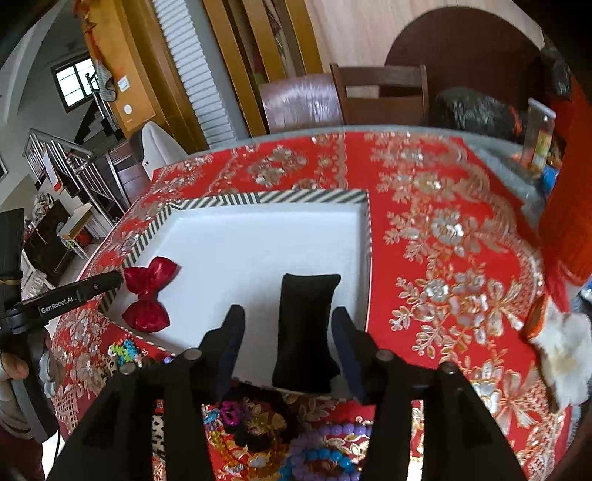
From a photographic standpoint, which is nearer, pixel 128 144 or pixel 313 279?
pixel 313 279

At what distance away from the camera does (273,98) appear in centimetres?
84.2

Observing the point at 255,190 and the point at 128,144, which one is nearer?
the point at 255,190

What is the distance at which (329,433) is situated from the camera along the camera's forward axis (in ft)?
0.423

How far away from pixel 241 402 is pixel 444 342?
184 mm

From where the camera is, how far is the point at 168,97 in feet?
2.873

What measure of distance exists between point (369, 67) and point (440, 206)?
0.724 meters

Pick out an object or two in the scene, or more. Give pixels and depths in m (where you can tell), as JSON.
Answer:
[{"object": "black cushion", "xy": [305, 325], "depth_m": 0.170}, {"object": "crumpled white tissue", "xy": [566, 355]}]

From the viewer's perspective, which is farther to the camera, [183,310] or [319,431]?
[183,310]

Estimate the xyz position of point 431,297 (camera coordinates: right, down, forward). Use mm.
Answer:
(141, 43, 183)

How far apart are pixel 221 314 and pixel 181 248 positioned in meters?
0.148

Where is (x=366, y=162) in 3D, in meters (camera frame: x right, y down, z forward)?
(0.145, -0.163, 0.367)

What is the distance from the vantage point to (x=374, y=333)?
17.9 centimetres

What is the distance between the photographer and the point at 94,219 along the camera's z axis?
192.6 centimetres

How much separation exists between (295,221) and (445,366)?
253mm

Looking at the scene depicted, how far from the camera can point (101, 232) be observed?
209.8cm

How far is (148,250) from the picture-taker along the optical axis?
32.2 cm

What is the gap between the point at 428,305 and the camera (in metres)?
0.180
